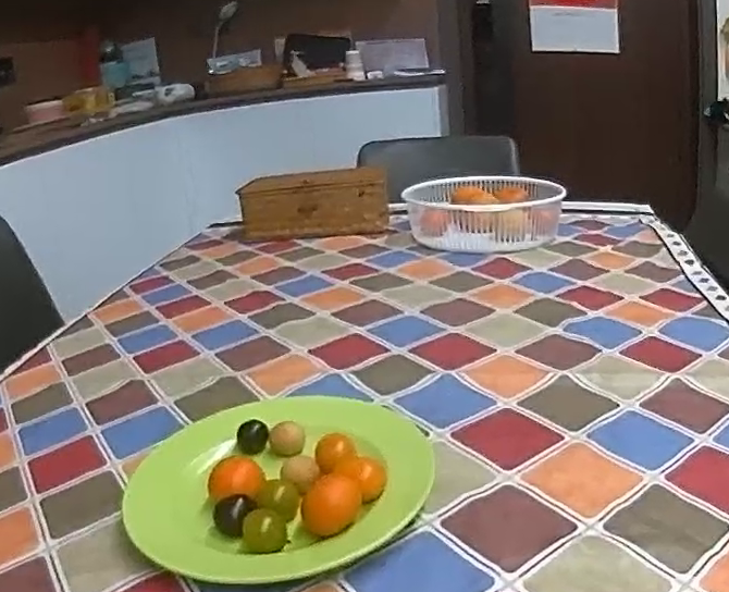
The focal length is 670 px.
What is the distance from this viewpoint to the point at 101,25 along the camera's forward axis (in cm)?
238.0

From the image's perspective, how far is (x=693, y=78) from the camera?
7.237 ft

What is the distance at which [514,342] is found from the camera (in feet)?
2.178

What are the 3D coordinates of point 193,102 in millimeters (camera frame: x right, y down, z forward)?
(-575, -670, 2169)

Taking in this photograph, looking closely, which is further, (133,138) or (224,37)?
(224,37)

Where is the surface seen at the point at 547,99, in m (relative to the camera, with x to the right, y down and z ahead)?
(0.677, -0.764, 2.412)

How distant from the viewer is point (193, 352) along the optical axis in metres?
0.723

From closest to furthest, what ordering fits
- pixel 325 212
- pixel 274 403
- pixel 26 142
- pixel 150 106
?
pixel 274 403 < pixel 325 212 < pixel 26 142 < pixel 150 106

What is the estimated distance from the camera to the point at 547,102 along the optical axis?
7.935 ft

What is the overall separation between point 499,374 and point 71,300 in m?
1.313

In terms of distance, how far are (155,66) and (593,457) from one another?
7.928ft

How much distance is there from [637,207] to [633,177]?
1.350 meters

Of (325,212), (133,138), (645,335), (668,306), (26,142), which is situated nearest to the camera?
(645,335)

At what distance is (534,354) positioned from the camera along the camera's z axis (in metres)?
0.634

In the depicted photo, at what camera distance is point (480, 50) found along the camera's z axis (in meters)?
2.401

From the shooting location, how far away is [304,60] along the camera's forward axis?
2.242 metres

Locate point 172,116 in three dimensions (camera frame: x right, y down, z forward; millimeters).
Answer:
(-642, -622, 2158)

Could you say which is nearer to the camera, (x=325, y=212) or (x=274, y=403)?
(x=274, y=403)

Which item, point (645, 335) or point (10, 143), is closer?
point (645, 335)

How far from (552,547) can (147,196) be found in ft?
6.068

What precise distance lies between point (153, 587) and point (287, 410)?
0.648 feet

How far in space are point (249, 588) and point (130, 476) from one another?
7.07 inches

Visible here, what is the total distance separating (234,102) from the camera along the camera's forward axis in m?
2.157
